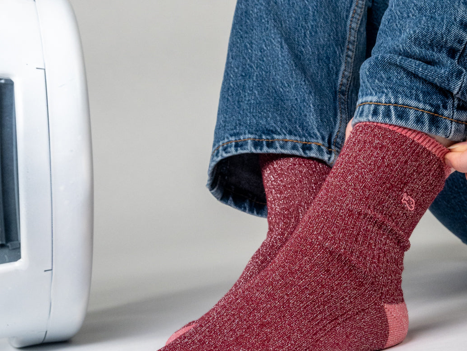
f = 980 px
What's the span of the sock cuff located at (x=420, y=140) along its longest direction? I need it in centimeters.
8.9 centimetres
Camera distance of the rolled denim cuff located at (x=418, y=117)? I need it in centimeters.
79.6 centimetres
